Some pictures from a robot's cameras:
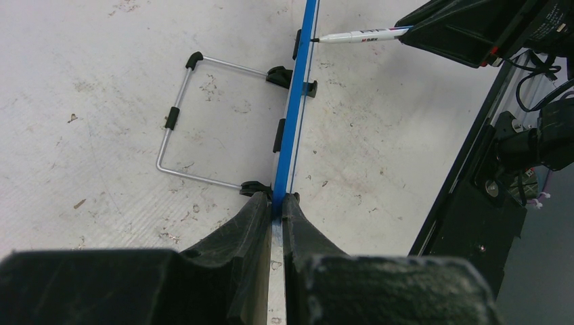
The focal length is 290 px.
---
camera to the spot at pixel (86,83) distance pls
About 32.4 centimeters.
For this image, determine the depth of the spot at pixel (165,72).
About 35.7 centimeters.
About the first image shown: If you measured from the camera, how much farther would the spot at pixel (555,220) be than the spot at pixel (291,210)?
About 40.9 centimeters.
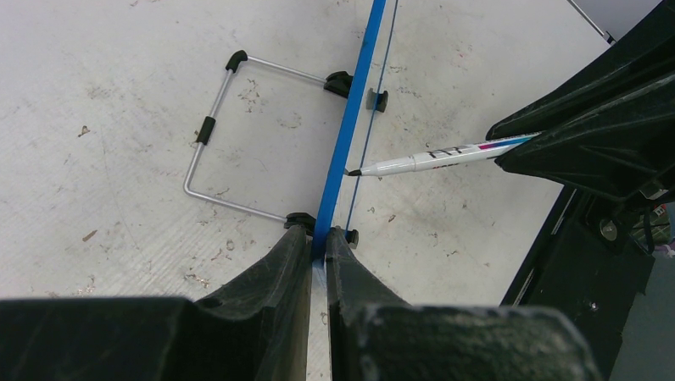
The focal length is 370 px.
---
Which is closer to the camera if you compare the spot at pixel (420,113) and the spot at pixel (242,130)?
The spot at pixel (242,130).
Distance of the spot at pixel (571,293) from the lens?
About 43.8 centimeters.
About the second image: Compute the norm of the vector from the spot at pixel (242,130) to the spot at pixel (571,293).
About 42.1 centimeters.
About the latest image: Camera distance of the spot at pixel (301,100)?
About 38.9 centimeters.
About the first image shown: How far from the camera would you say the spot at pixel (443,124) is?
About 48.9 centimeters.
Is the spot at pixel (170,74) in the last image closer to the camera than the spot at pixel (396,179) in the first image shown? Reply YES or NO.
YES.
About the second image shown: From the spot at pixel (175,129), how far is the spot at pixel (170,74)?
About 5.9 centimeters.
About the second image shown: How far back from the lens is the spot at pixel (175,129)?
About 33.8 centimeters.
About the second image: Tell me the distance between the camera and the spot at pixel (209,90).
About 35.9 centimeters.
